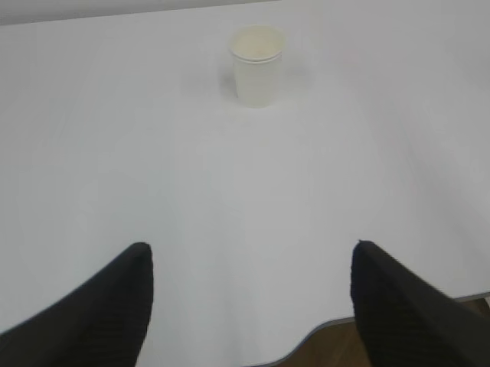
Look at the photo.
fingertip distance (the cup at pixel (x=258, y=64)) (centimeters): 37.3
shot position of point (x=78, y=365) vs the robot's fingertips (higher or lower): lower
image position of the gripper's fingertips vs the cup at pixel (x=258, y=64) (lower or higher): lower
